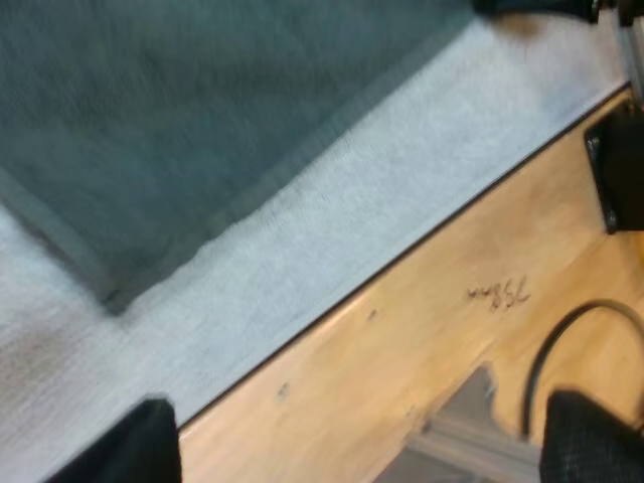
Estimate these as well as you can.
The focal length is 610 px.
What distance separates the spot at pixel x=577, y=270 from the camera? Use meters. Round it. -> 0.49
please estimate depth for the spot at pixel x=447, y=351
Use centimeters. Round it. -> 39
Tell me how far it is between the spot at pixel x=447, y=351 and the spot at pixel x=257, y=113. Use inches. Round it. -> 8
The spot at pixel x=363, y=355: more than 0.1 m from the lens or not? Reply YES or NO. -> YES.
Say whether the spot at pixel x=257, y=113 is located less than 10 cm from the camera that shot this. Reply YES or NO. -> NO.
